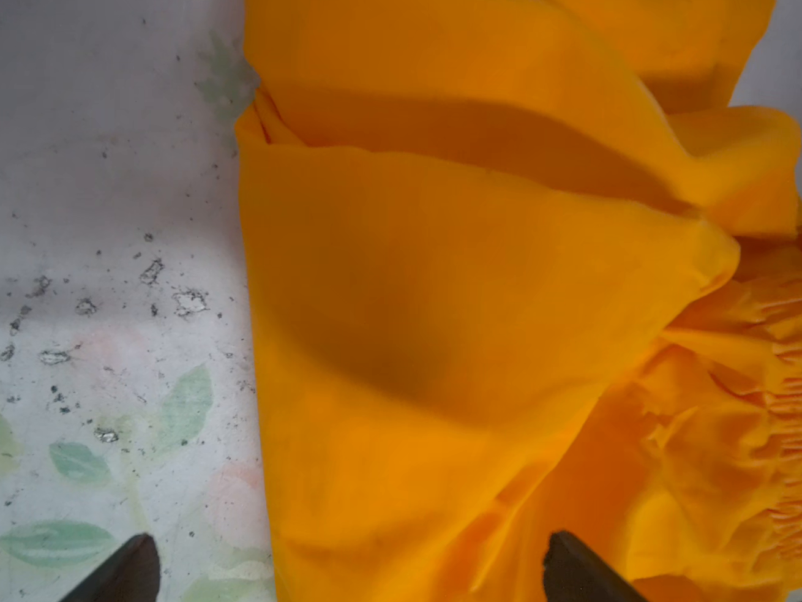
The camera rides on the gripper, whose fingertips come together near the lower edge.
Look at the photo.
How far do the arm's fingertips sit from the orange cloth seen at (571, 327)?
From the end effector fingertips to the orange cloth it is 3.3 inches.

